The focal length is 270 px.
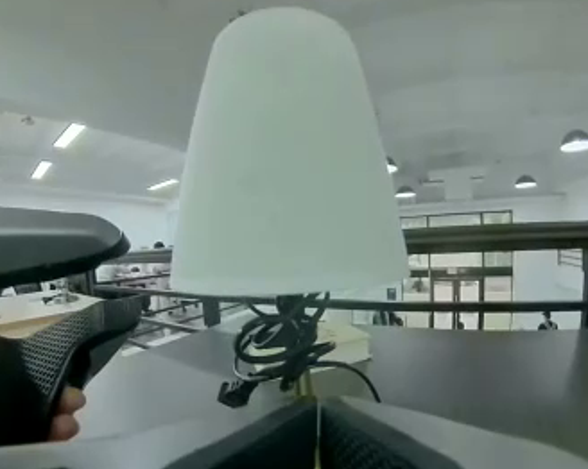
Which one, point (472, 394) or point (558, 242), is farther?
point (558, 242)

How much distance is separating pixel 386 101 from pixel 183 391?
4474 millimetres

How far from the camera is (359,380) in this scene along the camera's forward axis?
0.392 meters

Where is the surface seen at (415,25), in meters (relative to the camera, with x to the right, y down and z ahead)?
(1.302, -2.410, 2.496)

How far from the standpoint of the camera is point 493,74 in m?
2.907

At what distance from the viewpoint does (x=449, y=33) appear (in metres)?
2.482

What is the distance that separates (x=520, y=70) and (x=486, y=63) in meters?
0.554

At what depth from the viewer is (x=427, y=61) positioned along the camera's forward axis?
298.1cm

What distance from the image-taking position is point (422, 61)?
3.000m

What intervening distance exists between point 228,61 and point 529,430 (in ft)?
1.492

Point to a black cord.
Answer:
(273, 341)

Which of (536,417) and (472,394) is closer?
(536,417)

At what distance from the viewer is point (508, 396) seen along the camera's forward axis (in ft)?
0.889

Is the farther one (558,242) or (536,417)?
(558,242)

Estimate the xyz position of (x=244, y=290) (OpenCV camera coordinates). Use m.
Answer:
(-0.022, 0.025, 0.119)

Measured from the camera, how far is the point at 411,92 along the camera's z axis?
3583 millimetres

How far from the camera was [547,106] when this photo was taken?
3.141 metres

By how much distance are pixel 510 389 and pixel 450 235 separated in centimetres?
44.6
